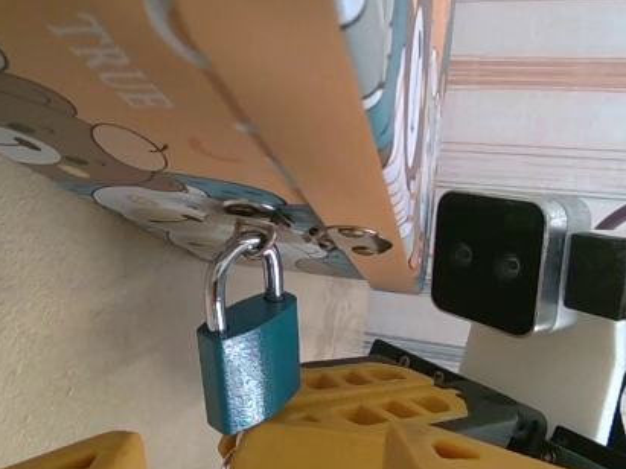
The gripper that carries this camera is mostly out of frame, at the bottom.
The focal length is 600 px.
Check whether the end effector's approach axis comes within 2 centimeters of the small blue padlock at (249, 364).
yes
In the direction the gripper is pointing, how far off is the small blue padlock at (249, 364)? Use a full sentence.
The approach depth from the fingertips to the small blue padlock at (249, 364) is about 3.0 centimeters.
